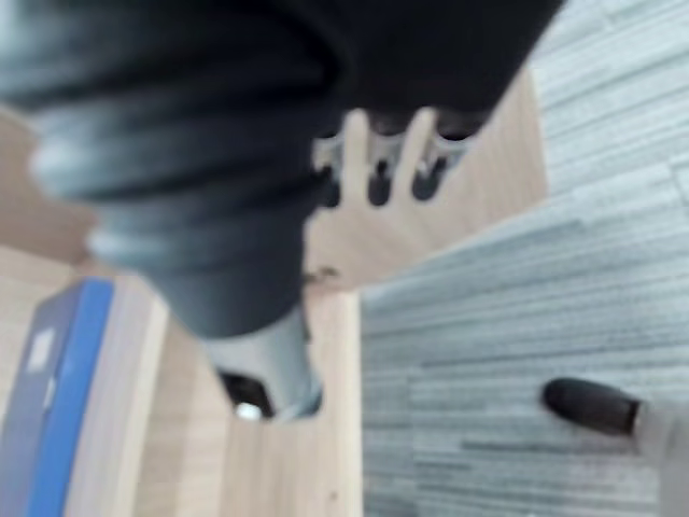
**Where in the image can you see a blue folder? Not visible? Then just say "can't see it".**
(59, 399)

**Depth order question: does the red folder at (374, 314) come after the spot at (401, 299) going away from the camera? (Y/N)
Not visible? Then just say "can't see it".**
can't see it

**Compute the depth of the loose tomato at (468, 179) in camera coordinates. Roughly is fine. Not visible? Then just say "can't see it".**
can't see it

